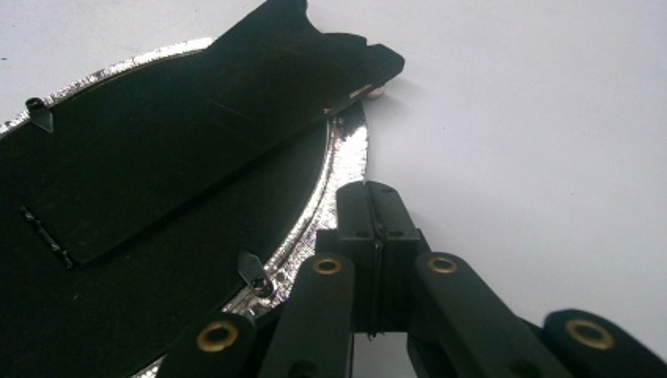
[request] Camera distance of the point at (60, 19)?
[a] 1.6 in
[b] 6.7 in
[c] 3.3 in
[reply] b
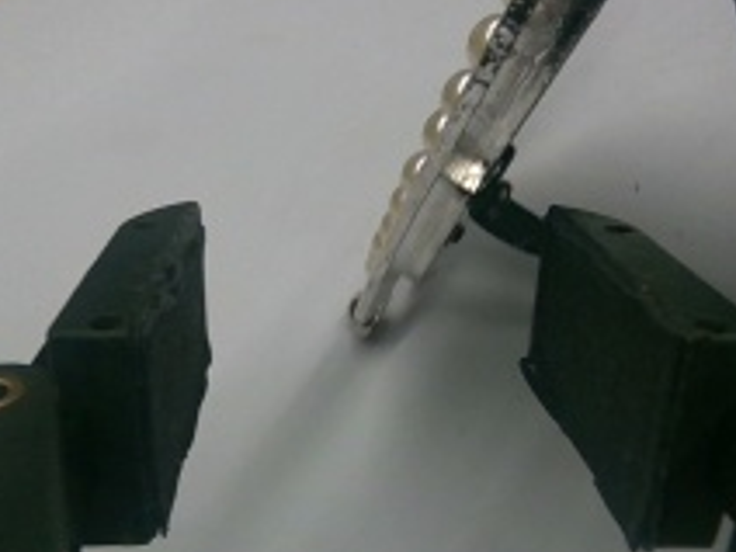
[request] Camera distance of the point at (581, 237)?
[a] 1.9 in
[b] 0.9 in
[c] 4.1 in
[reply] c
